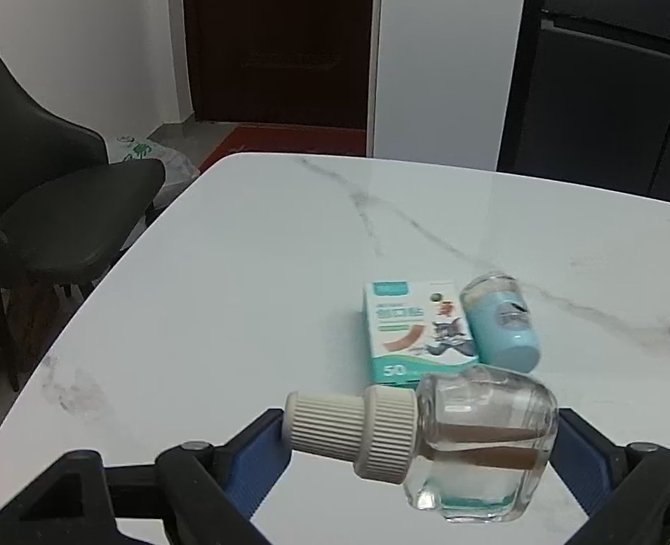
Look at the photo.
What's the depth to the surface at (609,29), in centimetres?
108
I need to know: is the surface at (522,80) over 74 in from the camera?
no
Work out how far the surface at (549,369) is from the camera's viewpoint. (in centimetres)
36
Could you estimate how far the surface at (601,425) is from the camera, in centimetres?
32
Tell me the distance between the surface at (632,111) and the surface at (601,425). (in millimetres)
1156
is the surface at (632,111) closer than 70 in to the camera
yes
